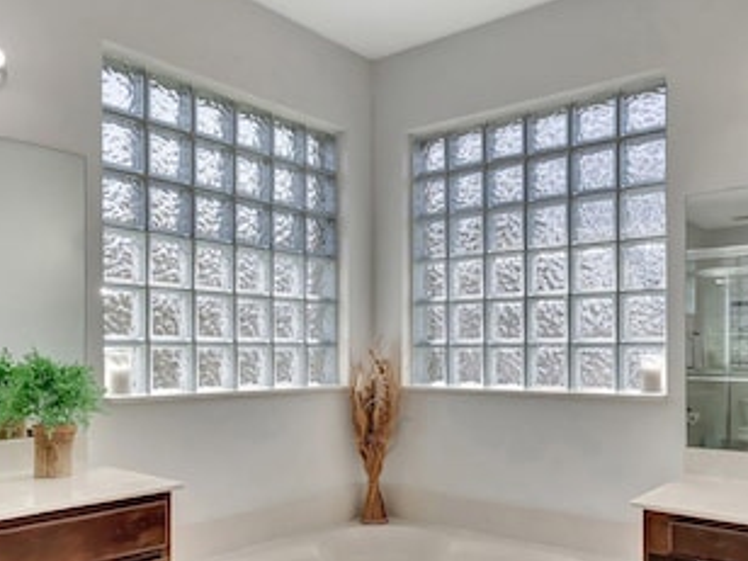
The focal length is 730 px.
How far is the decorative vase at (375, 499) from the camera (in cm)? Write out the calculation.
Edges: (369, 470), (378, 524)
True size ≈ 25.6 cm
Size in pixels = √((378 - 369)² + (524 - 470)²) = 55 px
Distance = focal length · true size / size in pixels = 730 · 25.6 / 55 = 339.8 cm
